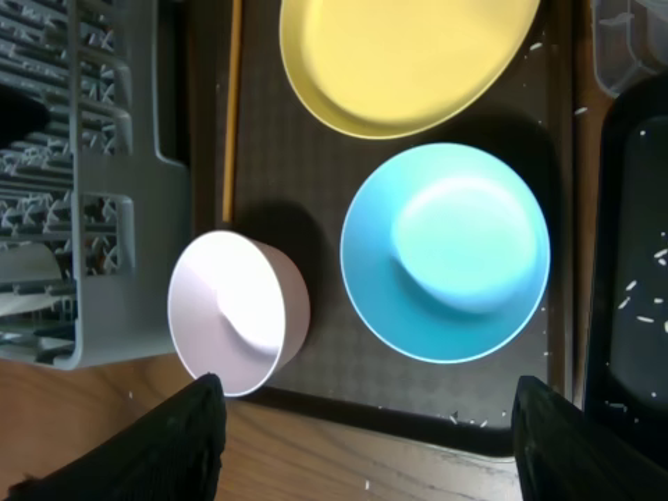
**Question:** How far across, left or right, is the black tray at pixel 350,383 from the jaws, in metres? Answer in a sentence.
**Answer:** The left-right offset of the black tray at pixel 350,383 with respect to the end effector is 0.011 m to the left.

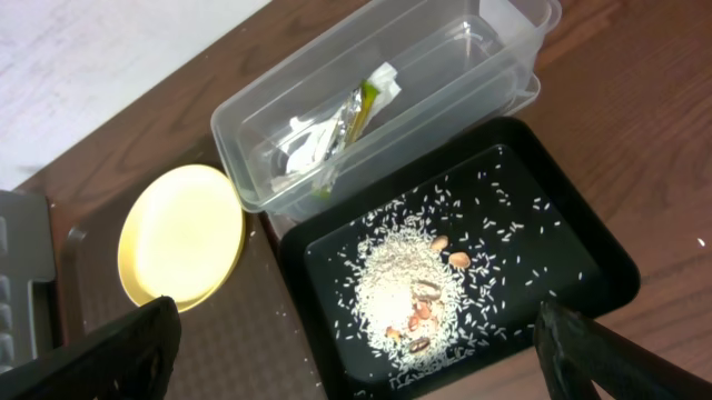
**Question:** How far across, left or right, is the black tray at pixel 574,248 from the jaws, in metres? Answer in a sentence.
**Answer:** The left-right offset of the black tray at pixel 574,248 with respect to the end effector is 0.193 m to the right.

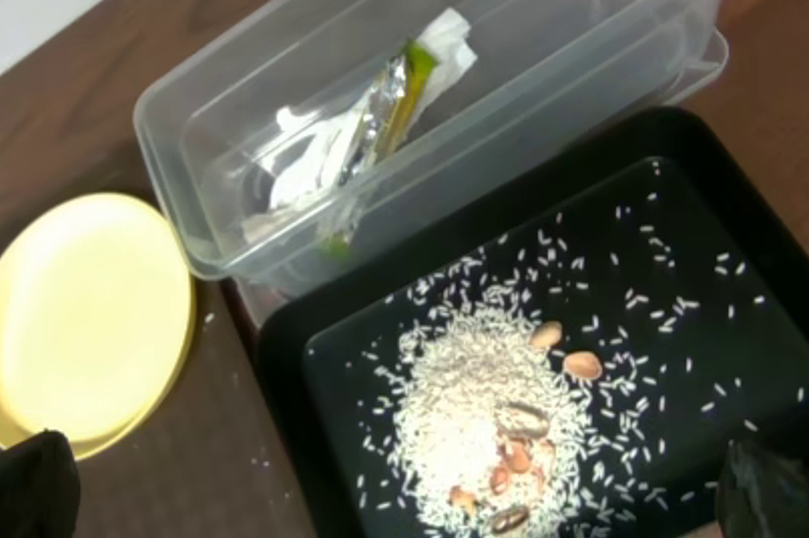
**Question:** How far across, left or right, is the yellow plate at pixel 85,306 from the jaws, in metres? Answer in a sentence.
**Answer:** The left-right offset of the yellow plate at pixel 85,306 with respect to the end effector is 0.217 m to the left.

